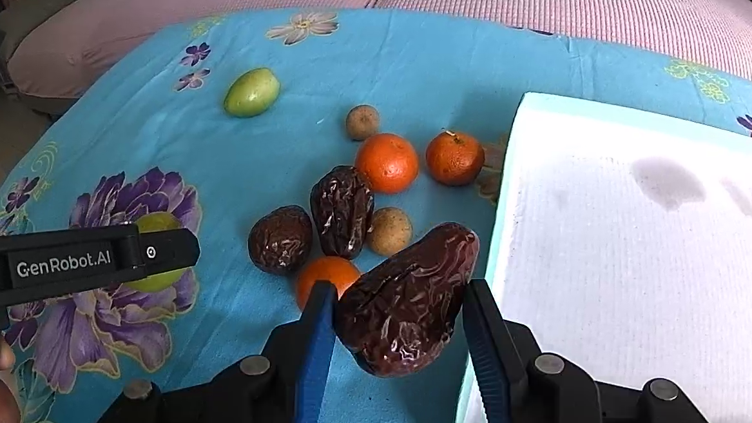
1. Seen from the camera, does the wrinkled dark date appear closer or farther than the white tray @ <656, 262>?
closer
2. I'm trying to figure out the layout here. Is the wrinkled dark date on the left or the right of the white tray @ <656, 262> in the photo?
left
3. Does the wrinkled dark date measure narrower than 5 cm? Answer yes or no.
yes
